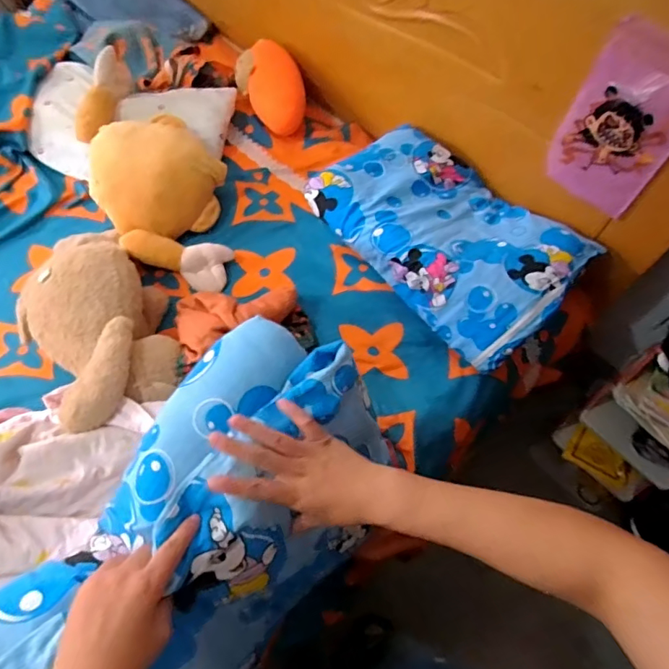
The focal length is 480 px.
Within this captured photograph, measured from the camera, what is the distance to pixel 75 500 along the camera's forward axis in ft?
2.589

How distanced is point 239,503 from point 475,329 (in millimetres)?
623

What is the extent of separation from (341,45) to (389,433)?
0.983m

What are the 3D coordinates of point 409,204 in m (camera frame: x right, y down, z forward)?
(0.170, -0.288, 1.076)

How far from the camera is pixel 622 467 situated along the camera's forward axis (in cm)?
126.0

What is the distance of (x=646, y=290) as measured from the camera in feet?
3.560

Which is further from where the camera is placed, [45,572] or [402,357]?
[402,357]

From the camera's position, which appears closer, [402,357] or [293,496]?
[293,496]

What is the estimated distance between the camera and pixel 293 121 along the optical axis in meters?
1.308

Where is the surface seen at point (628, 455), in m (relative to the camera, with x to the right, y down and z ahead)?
(0.725, 0.297, 1.170)

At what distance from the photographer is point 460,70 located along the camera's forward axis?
3.477 feet

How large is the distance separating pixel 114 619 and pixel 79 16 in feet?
5.821

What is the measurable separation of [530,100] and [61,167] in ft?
3.679

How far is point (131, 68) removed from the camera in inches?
51.31

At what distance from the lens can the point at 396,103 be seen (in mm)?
1214

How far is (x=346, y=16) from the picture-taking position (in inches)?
46.25

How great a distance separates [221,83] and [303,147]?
340mm

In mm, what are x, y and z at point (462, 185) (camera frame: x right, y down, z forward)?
(293, -338, 1093)

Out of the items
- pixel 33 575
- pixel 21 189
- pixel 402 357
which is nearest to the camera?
pixel 33 575

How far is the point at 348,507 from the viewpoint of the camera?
44.8 cm

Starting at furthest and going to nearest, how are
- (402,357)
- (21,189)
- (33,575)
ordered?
(21,189) > (402,357) > (33,575)

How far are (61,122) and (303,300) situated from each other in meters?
0.769

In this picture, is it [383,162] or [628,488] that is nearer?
[383,162]
